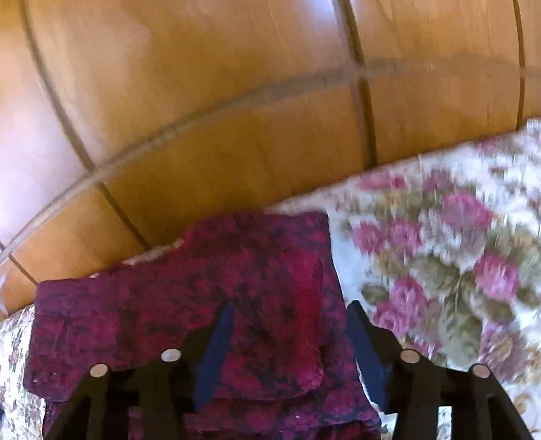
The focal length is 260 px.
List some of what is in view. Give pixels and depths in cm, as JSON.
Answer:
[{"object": "flowered quilt", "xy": [475, 257], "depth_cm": 18.9}, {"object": "wood wall", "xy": [246, 90], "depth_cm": 27.6}]

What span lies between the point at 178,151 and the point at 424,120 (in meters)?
0.35

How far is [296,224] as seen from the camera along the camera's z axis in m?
0.22

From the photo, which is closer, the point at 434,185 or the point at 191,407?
the point at 191,407

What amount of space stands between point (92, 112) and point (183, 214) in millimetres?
209

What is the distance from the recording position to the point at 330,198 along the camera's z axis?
324 mm

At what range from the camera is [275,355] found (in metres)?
0.14

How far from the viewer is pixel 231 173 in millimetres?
341

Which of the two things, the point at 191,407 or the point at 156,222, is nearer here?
the point at 191,407

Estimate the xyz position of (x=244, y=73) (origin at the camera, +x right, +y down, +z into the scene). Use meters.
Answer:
(-0.032, -0.171, 0.263)

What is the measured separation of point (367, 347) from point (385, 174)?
0.987 feet

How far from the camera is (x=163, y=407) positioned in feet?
0.16

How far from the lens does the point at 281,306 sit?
6.26 inches

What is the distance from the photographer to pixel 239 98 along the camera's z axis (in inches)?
11.10

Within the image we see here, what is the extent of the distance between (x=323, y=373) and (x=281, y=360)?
1.03 inches

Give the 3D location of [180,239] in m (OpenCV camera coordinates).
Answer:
(-0.145, 0.030, 0.397)

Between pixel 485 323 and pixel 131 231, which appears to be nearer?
pixel 485 323

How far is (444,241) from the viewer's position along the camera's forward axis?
0.703 ft
